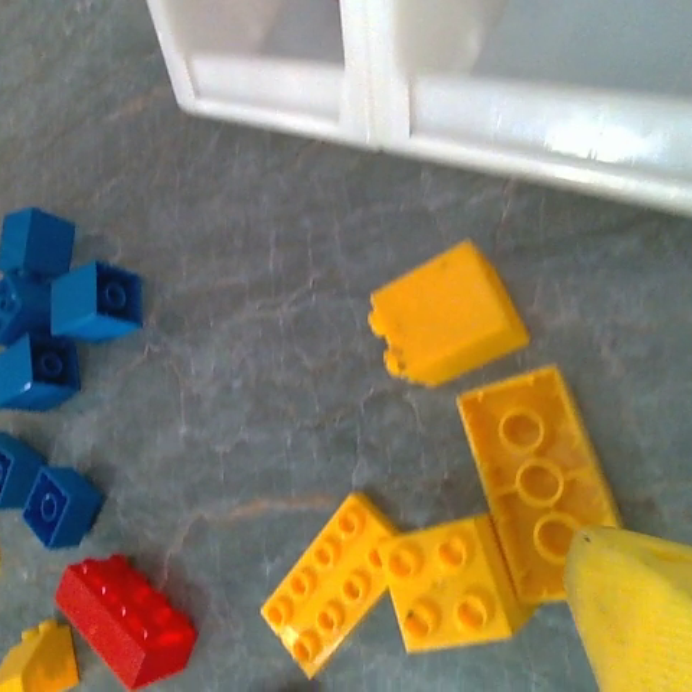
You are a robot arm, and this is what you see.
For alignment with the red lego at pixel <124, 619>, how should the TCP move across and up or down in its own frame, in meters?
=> left 0.068, then down 0.141
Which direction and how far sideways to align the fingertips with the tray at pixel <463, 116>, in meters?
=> right 0.059
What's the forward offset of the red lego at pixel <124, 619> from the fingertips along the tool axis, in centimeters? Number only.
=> 9.6
